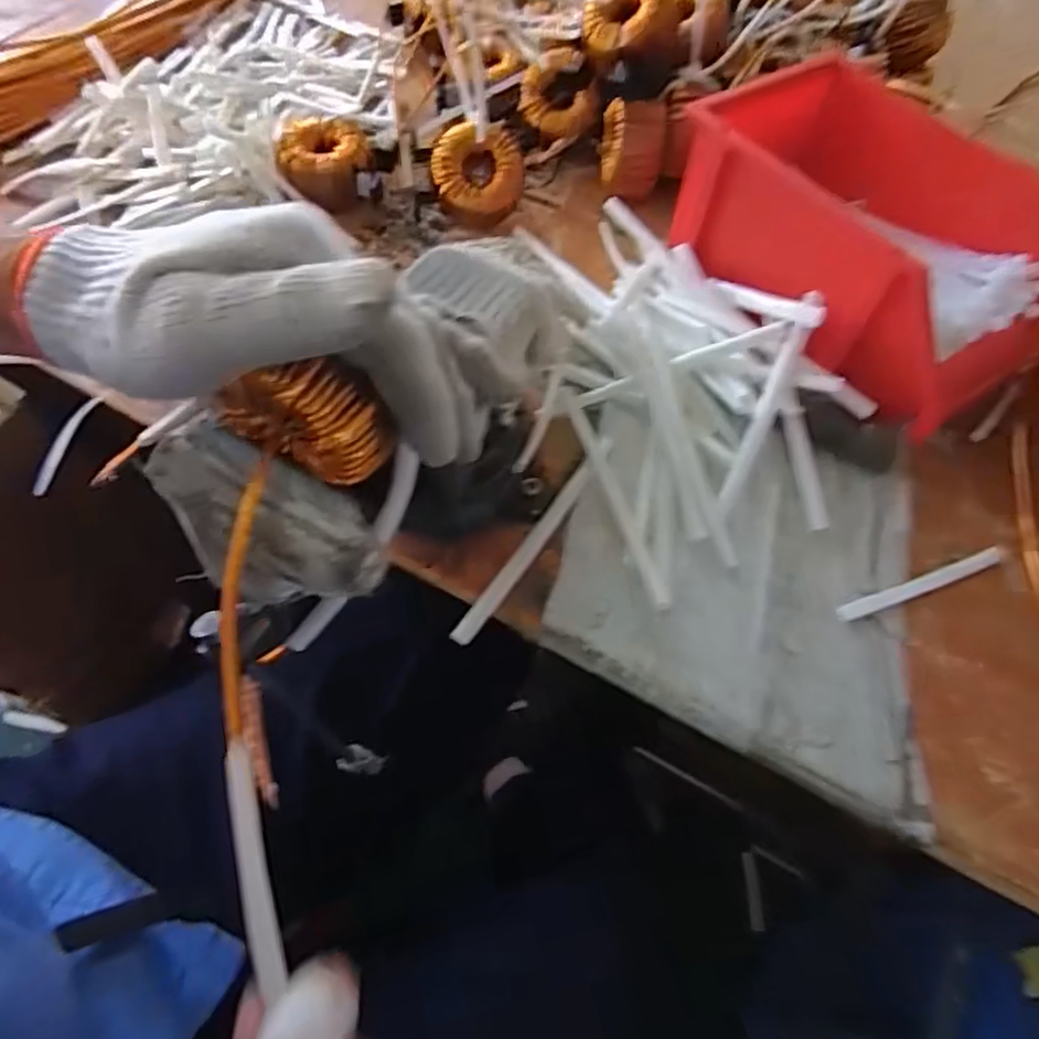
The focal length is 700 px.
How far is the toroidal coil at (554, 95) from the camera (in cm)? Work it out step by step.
Edge pixels: (558, 48), (558, 142)
Real size: about 7.8 cm
Size in pixels = 142 - 48 = 94 px
Distance from the camera = focal length * real size / size in pixels = 700 * 7.8 / 94 = 58.1 cm
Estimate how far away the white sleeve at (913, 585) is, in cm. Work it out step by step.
Edge pixels: (838, 617), (1005, 553)
Real size: about 10.4 cm
Size in pixels = sqrt((1005 - 838)^2 + (617 - 553)^2) = 179 px
Distance from the camera = focal length * real size / size in pixels = 700 * 10.4 / 179 = 40.7 cm
